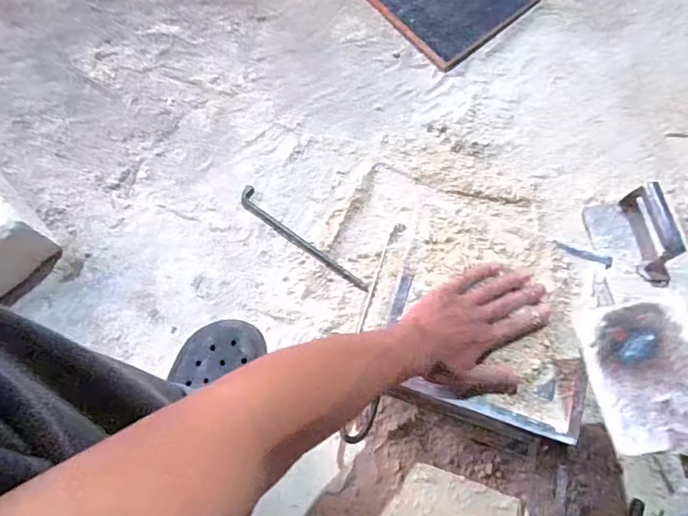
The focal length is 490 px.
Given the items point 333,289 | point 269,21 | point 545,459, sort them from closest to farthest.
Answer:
point 545,459, point 333,289, point 269,21

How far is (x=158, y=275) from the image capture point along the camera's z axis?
679mm

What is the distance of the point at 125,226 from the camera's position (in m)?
0.70

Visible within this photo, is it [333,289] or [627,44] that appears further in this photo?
[627,44]

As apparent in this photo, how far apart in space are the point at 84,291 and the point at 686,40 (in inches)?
42.37

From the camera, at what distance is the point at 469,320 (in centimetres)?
51.2

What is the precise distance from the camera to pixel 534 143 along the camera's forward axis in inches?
30.98

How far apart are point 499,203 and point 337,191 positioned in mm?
248

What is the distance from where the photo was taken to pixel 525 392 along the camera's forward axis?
1.730 ft

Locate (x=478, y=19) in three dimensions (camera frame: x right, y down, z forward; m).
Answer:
(0.234, -0.416, 0.846)

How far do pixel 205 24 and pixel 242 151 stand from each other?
10.84 inches

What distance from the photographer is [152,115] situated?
776 mm

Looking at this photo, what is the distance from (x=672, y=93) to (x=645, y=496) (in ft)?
2.12

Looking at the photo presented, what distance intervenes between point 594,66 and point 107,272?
2.817 feet

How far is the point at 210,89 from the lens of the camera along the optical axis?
2.609 ft

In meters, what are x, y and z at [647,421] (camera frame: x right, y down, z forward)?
(0.272, 0.147, 0.435)

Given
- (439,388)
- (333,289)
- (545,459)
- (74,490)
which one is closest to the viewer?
(74,490)

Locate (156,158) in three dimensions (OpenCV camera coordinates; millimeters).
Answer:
(-290, -154, 753)

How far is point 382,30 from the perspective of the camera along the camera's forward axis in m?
0.84

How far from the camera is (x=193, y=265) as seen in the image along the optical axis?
68.3 centimetres

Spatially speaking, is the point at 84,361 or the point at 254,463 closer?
the point at 254,463

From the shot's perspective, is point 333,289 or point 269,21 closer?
point 333,289

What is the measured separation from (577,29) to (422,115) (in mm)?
344
